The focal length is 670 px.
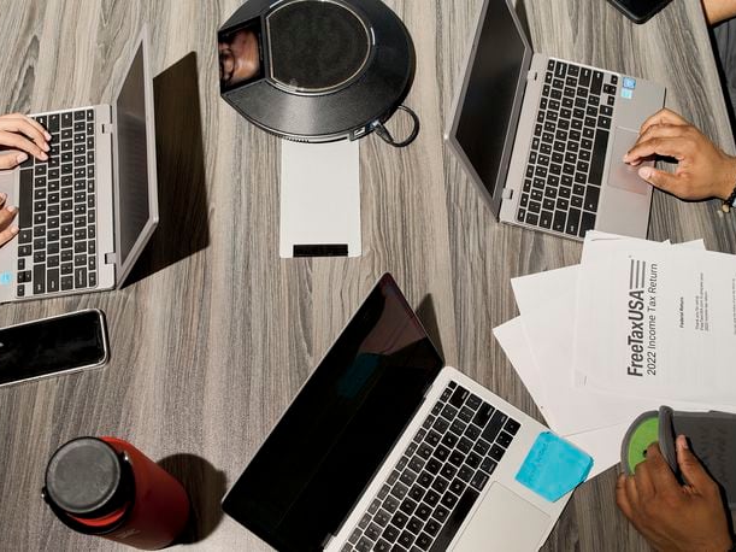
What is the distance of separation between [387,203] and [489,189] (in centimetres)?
18

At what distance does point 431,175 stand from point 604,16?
1.59 feet

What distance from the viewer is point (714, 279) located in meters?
1.12

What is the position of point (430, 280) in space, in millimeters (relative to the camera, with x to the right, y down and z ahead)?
(105, 7, 1120)

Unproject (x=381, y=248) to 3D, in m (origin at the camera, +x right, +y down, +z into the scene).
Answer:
(0.02, -0.05, 1.13)

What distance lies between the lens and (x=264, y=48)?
1.15m

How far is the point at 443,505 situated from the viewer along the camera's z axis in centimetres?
99

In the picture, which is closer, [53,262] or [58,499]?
[58,499]

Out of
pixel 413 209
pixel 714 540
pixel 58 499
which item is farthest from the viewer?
pixel 413 209

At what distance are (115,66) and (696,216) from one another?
42.9 inches

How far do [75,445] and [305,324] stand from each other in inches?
17.6

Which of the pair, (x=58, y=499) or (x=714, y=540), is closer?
(x=58, y=499)

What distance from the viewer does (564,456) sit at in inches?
40.4

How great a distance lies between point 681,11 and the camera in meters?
1.30

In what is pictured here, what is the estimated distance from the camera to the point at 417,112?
1.21 meters

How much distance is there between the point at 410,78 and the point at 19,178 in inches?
28.1

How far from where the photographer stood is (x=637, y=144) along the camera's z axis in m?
1.18

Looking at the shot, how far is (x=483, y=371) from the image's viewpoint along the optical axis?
108 centimetres

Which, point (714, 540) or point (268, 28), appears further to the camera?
point (268, 28)

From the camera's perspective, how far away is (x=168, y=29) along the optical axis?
1268mm

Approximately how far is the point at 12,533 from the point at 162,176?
615 mm

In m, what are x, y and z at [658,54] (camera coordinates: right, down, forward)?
(0.55, -0.42, 1.27)

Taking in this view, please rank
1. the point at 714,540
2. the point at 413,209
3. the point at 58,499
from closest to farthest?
the point at 58,499 → the point at 714,540 → the point at 413,209
